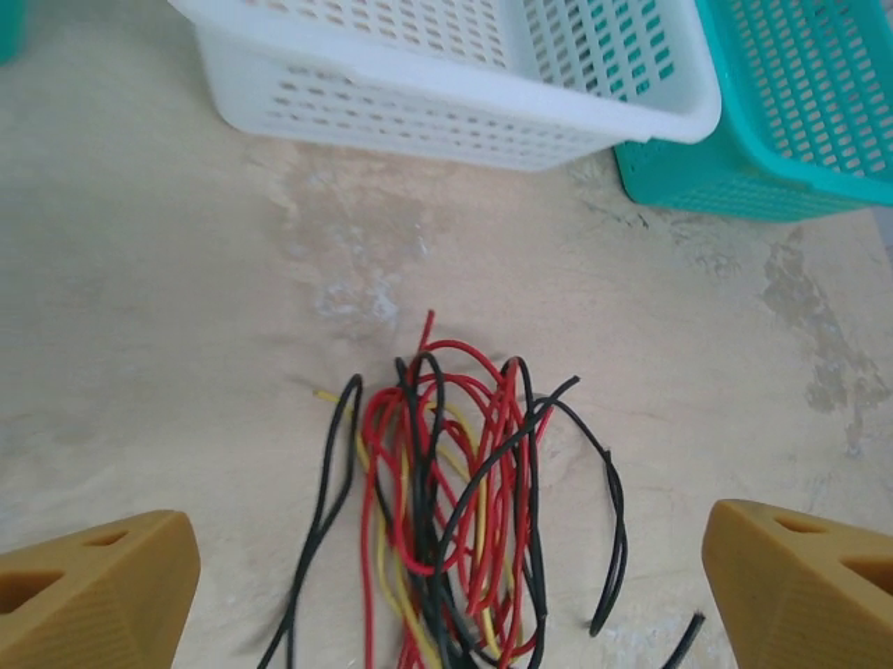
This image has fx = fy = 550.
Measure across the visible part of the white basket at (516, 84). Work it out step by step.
Real size ~ 24.2 cm
Edges: (211, 85), (717, 85)
Apparent size = 717 - 211 = 506 px
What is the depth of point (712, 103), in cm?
26.8
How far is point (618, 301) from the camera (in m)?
0.35
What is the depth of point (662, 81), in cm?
28.7
